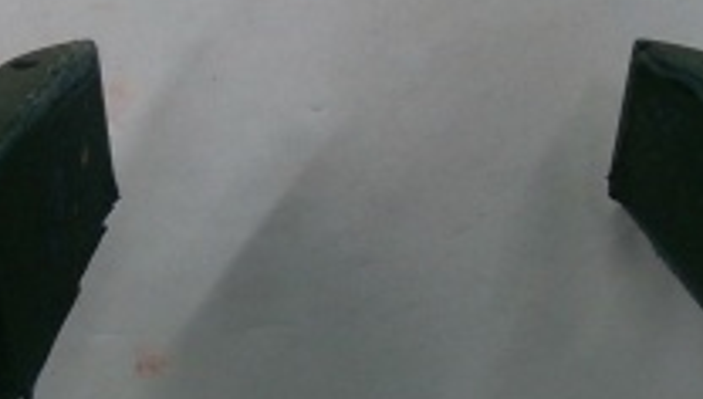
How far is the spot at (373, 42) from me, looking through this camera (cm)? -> 12 centimetres.
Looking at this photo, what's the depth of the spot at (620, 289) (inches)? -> 4 inches.
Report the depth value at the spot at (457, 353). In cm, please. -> 11 centimetres.
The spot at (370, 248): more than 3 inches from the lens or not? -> Yes.
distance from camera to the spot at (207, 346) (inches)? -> 5 inches.
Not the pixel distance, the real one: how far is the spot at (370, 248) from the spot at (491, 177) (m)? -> 0.02 metres.
